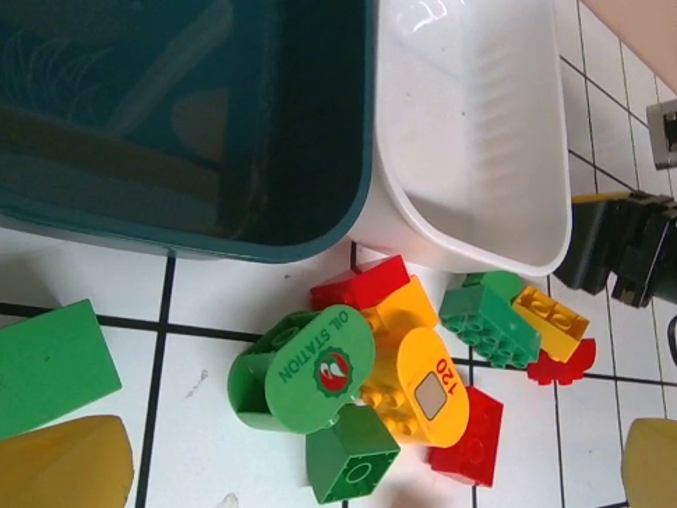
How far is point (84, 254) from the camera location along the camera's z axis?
0.215 metres

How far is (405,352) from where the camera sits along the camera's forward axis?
0.882ft

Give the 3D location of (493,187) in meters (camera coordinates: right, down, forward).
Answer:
(0.103, -0.044, 0.362)

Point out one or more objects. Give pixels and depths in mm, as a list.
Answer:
- green plastic brick [28,366]: 170 mm

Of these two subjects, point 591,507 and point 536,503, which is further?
point 591,507

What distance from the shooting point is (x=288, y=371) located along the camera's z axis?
0.225 metres

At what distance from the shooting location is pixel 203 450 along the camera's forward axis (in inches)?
9.07

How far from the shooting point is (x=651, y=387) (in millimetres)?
508

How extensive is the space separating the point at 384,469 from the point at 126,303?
0.138m

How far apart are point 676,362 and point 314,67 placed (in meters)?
0.492

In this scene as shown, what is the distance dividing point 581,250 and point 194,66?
0.248 metres

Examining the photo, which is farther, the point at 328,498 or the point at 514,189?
the point at 514,189

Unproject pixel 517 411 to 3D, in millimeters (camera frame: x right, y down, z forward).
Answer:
(121, 106, 368)

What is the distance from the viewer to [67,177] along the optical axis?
0.215 m

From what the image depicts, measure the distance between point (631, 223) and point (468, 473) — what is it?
0.175 m

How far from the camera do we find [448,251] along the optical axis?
0.258 metres

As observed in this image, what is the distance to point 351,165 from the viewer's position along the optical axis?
0.732ft

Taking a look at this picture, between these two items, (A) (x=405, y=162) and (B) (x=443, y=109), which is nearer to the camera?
(A) (x=405, y=162)
